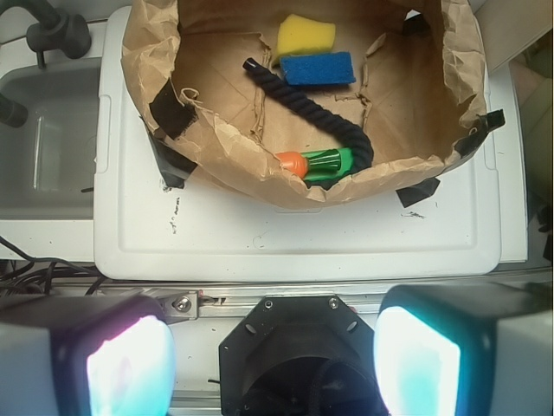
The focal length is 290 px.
Q1. Give me the range from the camera to the spot at (369, 125). Give it in cm. Roughly is fine.
A1. From the viewpoint of this photo, the spot at (369, 125) is 28 cm away.

Q2. Looking at this photo, what's the depth of the blue sponge at pixel (318, 69)? Give it in cm. Roughly is fine.
A2. The blue sponge at pixel (318, 69) has a depth from the camera of 26 cm.

Q3. How far does the camera sit from the spot at (138, 223)? Give it in cm. Roughly is fine.
A3. The distance between the lens and the spot at (138, 223) is 28 cm.

Q4. How far from the camera would you say the spot at (38, 99) is? Give it in cm. Roughly is fine.
A4. Measured from the camera, the spot at (38, 99) is 32 cm away.

Q5. From where this photo was taken, how far away is the spot at (348, 259)? Give it in cm. Roughly is fine.
A5. The distance between the lens and the spot at (348, 259) is 28 cm.

Q6. What is the depth value of the spot at (351, 95)? Give it in cm. Roughly is fine.
A6. From the lens, the spot at (351, 95) is about 29 cm away.

